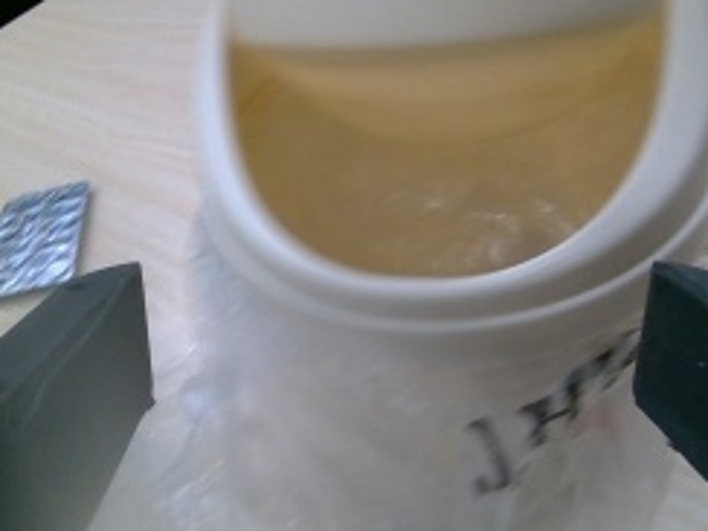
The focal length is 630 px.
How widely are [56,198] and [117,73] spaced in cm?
15.5

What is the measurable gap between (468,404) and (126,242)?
273 millimetres

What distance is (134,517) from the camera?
250 mm

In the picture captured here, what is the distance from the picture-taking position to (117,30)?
0.542 m

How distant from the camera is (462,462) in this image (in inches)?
5.83

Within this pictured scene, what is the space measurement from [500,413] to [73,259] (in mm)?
280

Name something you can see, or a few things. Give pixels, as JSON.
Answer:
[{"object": "bin", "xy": [462, 268]}]

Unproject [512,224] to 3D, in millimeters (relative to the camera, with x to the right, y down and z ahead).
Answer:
(63, -16, 252)

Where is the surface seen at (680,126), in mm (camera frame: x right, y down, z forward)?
(63, -27, 122)

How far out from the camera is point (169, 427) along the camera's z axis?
10.76 inches

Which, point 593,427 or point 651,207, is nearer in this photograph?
point 651,207

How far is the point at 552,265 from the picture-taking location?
4.83 inches

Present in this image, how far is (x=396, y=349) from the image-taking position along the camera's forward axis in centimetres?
13.4

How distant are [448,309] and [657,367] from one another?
1.64 inches

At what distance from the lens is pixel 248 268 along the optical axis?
0.464 feet

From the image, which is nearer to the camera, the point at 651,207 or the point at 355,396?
the point at 651,207

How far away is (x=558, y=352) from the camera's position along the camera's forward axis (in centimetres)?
13.4

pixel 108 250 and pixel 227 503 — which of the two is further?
pixel 108 250
